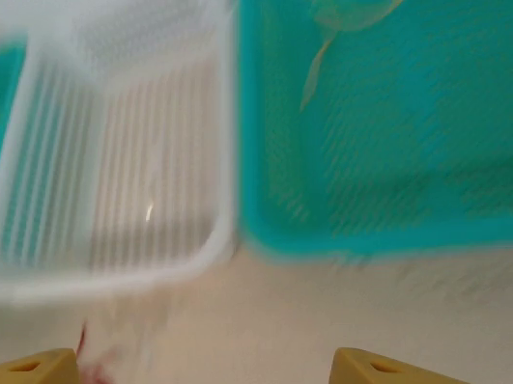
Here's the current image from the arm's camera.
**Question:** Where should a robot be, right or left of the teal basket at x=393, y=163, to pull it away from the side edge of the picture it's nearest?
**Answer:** Left.

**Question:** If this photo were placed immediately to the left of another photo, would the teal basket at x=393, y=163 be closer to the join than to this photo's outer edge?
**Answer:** Yes.

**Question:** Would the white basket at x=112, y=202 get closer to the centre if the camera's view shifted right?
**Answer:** No.

